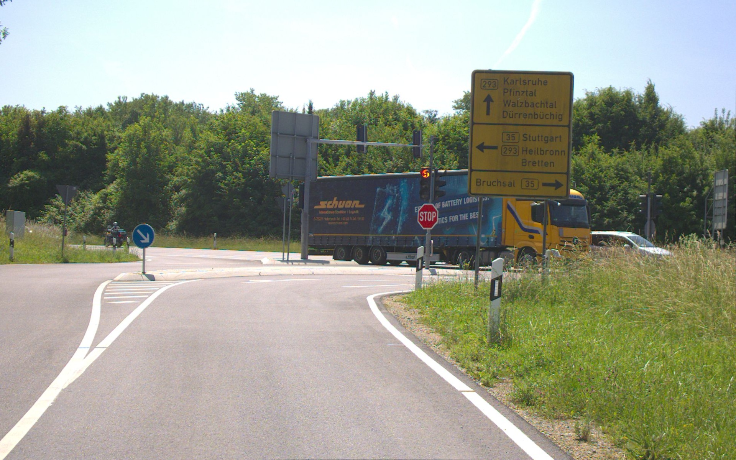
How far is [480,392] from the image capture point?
433 inches

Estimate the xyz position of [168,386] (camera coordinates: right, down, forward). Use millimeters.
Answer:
(-1666, 1352, 11112)

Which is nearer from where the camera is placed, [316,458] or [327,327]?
[316,458]

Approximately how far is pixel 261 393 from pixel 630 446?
10.5ft

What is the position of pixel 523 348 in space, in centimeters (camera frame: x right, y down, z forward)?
(171, 132, 1420)

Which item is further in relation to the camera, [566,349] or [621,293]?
[621,293]

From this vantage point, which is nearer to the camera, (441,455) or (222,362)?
(441,455)

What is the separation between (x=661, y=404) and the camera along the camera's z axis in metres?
10.3

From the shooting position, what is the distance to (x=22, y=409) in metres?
9.78

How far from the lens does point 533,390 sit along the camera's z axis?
10.8m

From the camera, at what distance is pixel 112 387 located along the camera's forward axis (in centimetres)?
1104

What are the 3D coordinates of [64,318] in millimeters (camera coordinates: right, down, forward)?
(-4114, 1270, 17949)

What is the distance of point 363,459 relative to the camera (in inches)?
315

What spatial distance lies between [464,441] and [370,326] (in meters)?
8.94

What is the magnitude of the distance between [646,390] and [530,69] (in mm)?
15655

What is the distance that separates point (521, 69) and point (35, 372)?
51.8 ft

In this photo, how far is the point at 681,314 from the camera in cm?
1661

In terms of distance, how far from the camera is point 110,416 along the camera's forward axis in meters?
9.50

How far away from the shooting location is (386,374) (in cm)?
1222

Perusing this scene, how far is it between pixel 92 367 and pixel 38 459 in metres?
4.71

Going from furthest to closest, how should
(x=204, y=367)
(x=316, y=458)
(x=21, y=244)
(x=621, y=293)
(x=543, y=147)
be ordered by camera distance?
(x=21, y=244), (x=543, y=147), (x=621, y=293), (x=204, y=367), (x=316, y=458)

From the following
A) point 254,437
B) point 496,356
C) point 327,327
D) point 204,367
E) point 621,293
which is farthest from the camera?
point 621,293

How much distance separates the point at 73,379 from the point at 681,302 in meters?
6.86
